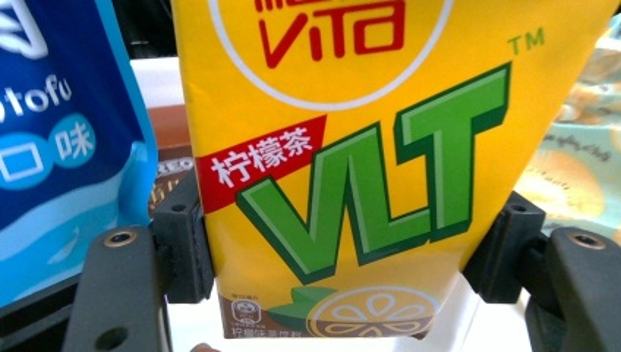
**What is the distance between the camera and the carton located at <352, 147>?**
2.3 inches

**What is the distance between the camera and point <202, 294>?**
3.1 inches

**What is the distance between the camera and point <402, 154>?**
2.4 inches

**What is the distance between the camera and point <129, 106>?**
4.6 inches

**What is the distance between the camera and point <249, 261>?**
3.0 inches

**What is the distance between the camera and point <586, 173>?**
6.2 inches

